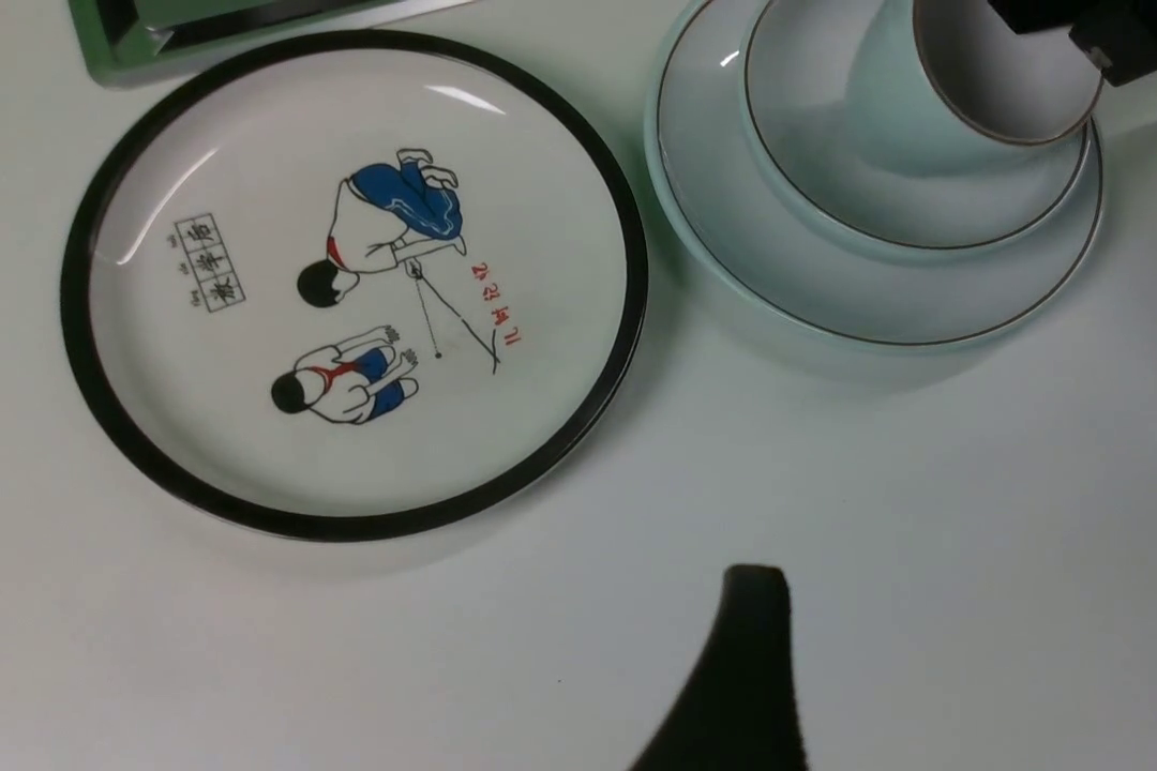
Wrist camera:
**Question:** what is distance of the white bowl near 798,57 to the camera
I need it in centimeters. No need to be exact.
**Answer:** 37 centimetres

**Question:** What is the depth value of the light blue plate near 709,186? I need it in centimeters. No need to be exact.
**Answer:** 36 centimetres

